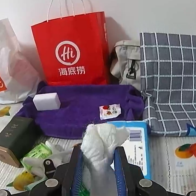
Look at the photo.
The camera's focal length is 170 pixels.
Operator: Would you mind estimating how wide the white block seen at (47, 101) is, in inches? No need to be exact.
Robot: Measured across, the white block seen at (47, 101) comes to 2 in.
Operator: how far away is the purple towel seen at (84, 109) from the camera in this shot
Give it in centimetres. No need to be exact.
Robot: Along the camera's viewing axis, the purple towel seen at (84, 109) is 52 cm out.
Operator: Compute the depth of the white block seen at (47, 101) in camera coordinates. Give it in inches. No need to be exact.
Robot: Seen from the camera, the white block seen at (47, 101) lies at a depth of 20 in.
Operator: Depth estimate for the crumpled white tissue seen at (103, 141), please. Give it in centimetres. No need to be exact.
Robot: The distance between the lens and the crumpled white tissue seen at (103, 141) is 12 cm.
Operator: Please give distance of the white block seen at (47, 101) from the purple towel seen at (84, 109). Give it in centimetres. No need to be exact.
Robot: The segment joining the white block seen at (47, 101) and the purple towel seen at (84, 109) has a length of 12 cm.
